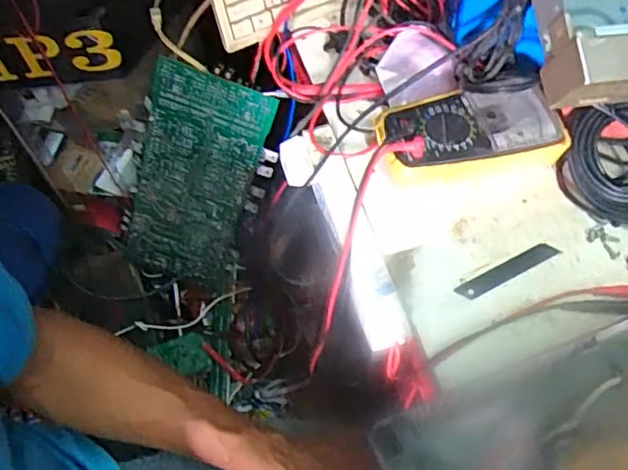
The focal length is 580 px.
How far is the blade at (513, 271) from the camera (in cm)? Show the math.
Opposite edges: (460, 295), (553, 247)
Real size ≈ 9.0 cm
Size in pixels = √((553 − 460)² + (295 − 247)²) = 105 px
Depth = focal length × real size ÷ size in pixels = 580 × 9.0 ÷ 105 = 49.7 cm
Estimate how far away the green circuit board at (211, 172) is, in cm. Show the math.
Opposite edges: (218, 76), (165, 275)
Real size ≈ 30.0 cm
Size in pixels = √((218 − 165)² + (275 − 76)²) = 206 px
Depth = focal length × real size ÷ size in pixels = 580 × 30.0 ÷ 206 = 84.5 cm
